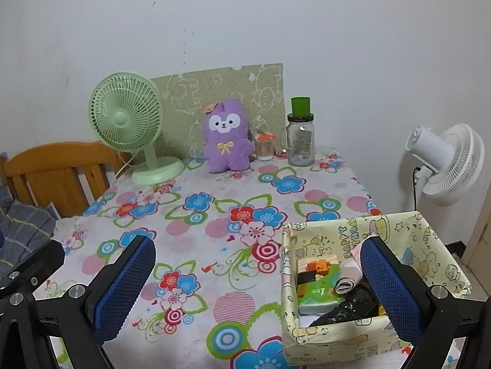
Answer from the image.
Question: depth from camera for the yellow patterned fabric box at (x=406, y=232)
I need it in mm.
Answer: Approximately 295 millimeters

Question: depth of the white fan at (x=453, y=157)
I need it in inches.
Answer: Approximately 23.3 inches

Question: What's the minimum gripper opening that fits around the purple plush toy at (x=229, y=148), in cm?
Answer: Approximately 12.4 centimeters

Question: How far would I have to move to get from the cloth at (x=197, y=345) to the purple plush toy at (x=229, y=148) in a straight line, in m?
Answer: Approximately 0.507 meters

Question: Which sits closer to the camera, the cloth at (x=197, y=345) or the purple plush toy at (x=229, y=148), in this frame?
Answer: The cloth

